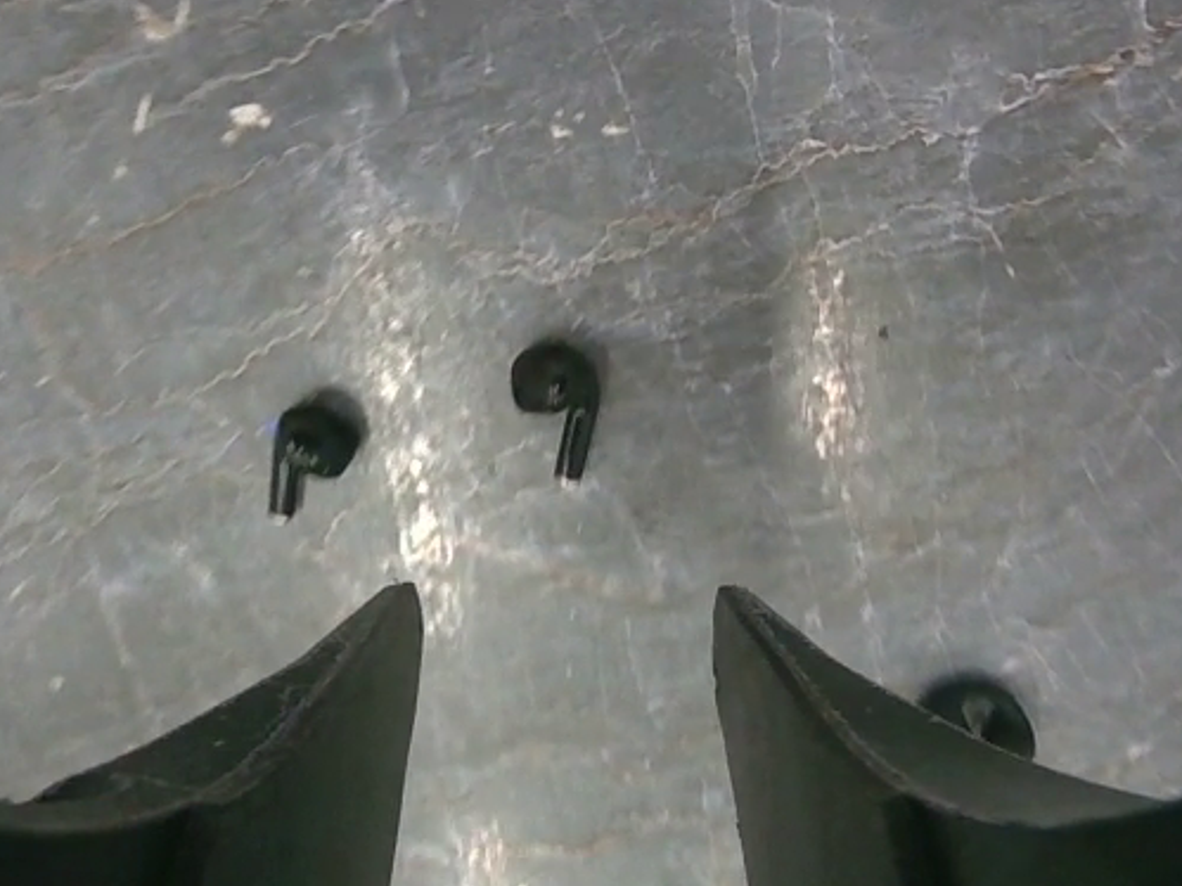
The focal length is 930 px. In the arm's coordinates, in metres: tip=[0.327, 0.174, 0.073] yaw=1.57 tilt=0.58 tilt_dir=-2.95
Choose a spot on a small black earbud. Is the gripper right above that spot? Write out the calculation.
Small black earbud: pixel (553, 377)
Spot straight below the gripper: (603, 492)
Gap right in the picture ≈ -0.010 m
Gap up in the picture ≈ 0.027 m
Picture right, in the arm's axes = (cos(yaw), sin(yaw)) = (cos(1.57), sin(1.57)) = (0.001, 1.000)
Picture up, in the arm's axes = (-sin(yaw), cos(yaw)) = (-1.000, 0.001)
Move = gap right × picture right + gap up × picture up = -0.010 × (0.001, 1.000) + 0.027 × (-1.000, 0.001) = (-0.027, -0.010) m
New position = tip + move = (0.327, 0.174) + (-0.027, -0.010) = (0.300, 0.164) m
Distance to move = √((-0.027)² + (-0.010)²) = 0.029 m
Lined up (within 0.02 m)? 0.029 ≥ 0.02, so no
